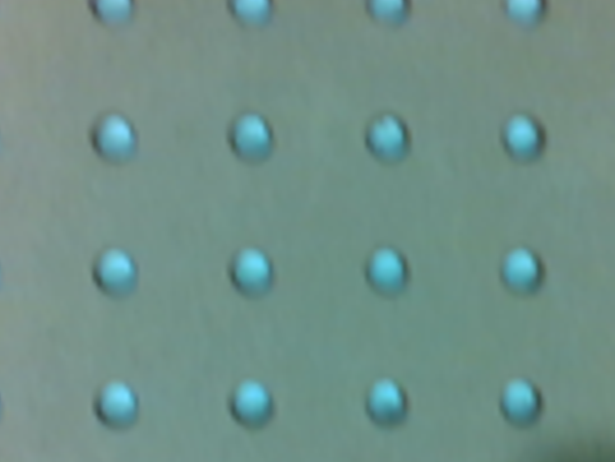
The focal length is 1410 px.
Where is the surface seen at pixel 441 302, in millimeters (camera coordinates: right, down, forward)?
(25, 13, 263)

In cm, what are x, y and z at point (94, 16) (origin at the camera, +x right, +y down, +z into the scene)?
(-3.9, -3.9, 26.5)

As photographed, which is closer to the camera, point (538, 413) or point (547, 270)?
point (538, 413)

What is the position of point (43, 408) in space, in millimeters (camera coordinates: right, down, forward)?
(-49, 33, 264)

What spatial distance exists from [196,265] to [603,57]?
8.5 cm

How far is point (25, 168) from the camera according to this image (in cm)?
26.5

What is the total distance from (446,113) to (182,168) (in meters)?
0.050

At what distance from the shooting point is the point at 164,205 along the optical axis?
26.4 cm

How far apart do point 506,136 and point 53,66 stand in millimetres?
85

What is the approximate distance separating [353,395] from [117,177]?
0.059m

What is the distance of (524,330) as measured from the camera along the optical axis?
0.263 m

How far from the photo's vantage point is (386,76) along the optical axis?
0.264 m

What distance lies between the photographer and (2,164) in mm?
265

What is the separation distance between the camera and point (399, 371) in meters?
0.263

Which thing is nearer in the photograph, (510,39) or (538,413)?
(538,413)

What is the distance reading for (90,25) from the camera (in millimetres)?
265

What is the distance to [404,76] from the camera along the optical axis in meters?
0.264

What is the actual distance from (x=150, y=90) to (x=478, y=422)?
0.639 feet

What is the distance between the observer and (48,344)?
26.5 cm

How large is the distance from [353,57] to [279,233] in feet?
0.115
